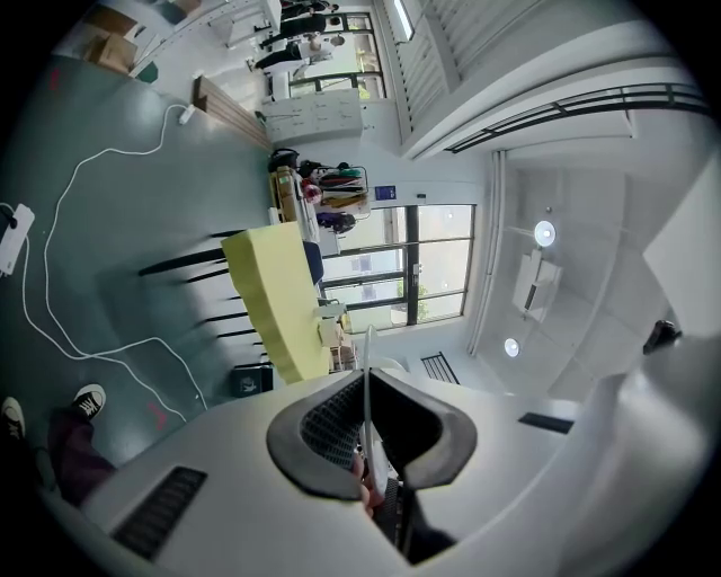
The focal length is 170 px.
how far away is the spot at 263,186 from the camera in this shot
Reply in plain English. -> The spot at 263,186 sits 189.0 cm from the camera.
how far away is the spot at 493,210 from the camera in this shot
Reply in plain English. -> The spot at 493,210 sits 340.3 cm from the camera.
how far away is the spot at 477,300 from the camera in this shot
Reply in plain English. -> The spot at 477,300 sits 473.7 cm from the camera.
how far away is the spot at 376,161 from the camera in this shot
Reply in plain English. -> The spot at 376,161 sits 307.9 cm from the camera.
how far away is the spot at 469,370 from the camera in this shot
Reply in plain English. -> The spot at 469,370 sits 483.4 cm from the camera.
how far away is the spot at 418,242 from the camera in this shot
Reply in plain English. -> The spot at 418,242 sits 415.9 cm from the camera.
